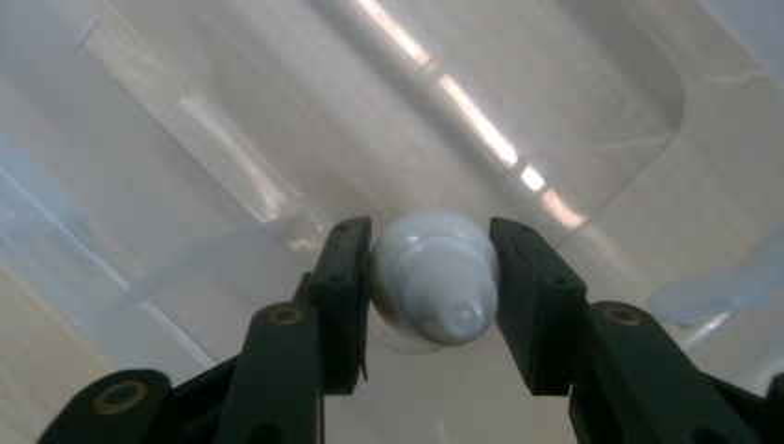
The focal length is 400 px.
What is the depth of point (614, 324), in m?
0.067
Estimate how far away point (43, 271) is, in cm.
19.1
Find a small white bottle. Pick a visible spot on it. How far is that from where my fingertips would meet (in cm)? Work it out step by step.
Where the fingertips would meet: pixel (423, 245), depth ~ 11.2 cm
Small white bottle: pixel (435, 285), depth ~ 7.8 cm
Ahead = object depth - fingertip depth = 7.8 - 11.2 = -3.4 cm
Right of the fingertips ~ 0.0 cm
Down from the fingertips ~ 0.6 cm
Total distance = sqrt(ahead**2 + right**2 + down**2) = sqrt((-3.4)**2 + 0.0**2 + 0.6**2) = 3.5 cm
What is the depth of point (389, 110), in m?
0.177
